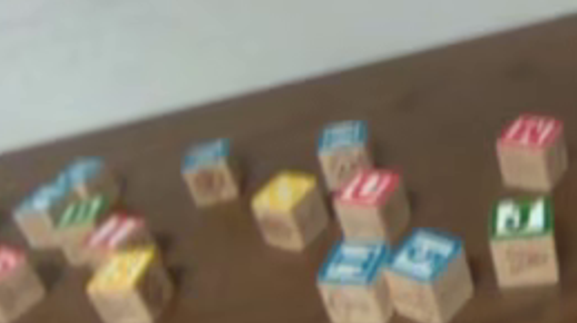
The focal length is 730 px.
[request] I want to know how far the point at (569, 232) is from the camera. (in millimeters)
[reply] 364 millimeters
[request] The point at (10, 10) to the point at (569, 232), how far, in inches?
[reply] 19 inches
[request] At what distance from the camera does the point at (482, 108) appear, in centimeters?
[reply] 50 centimeters
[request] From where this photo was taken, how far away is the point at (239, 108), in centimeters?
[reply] 63 centimeters
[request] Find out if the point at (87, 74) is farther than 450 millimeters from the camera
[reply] Yes
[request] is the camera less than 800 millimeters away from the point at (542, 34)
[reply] Yes
